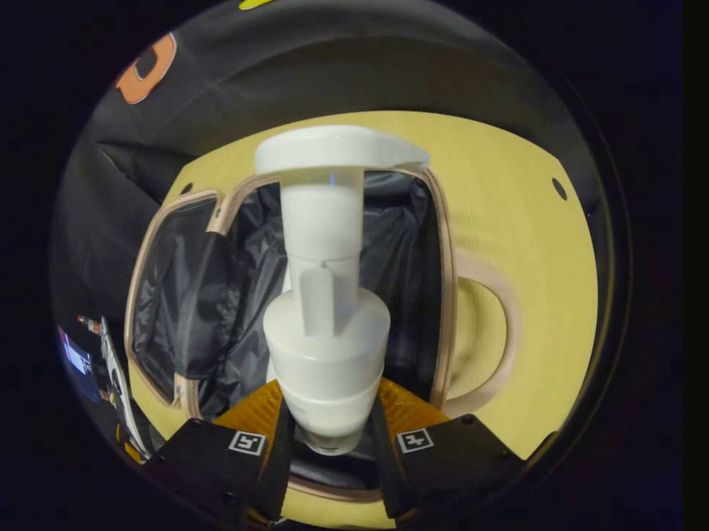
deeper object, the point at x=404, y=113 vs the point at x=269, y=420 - The point at x=404, y=113
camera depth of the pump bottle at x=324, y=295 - 67 millimeters
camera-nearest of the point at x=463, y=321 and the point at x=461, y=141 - The point at x=463, y=321
